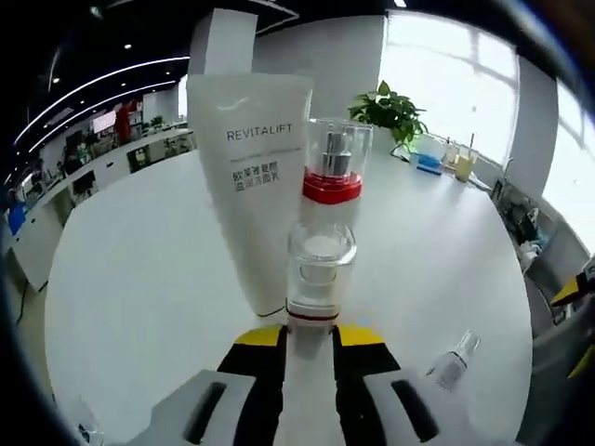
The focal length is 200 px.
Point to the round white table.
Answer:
(139,279)

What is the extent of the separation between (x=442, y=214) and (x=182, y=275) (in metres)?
0.511

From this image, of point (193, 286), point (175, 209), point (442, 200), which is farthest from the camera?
point (442, 200)

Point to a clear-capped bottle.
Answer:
(319, 279)

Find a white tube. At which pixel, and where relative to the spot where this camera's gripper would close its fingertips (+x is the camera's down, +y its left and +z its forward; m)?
[251, 186], offset (-0.071, 0.021, -0.045)

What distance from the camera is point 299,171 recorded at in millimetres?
96

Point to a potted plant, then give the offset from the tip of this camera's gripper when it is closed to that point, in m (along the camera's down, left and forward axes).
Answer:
(390, 110), offset (-0.610, -0.378, 0.563)

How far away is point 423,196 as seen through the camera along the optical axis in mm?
446

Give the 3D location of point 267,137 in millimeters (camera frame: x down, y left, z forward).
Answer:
(-42, 17, 75)

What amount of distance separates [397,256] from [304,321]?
0.203 m

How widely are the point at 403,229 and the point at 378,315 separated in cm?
18.3

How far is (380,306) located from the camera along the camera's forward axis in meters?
0.189

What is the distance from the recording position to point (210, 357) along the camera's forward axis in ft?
0.434

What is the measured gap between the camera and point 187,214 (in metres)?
0.304

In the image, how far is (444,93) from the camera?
1292 millimetres

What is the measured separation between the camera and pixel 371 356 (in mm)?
70

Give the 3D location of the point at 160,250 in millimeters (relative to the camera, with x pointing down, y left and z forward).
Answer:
(21, 212, 227)

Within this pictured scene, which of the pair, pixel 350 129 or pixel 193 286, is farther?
pixel 193 286

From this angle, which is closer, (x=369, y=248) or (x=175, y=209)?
(x=369, y=248)

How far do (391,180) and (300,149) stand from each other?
1.635ft

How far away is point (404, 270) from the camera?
23.2 centimetres

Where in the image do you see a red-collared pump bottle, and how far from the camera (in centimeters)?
(334, 177), 10.9 centimeters
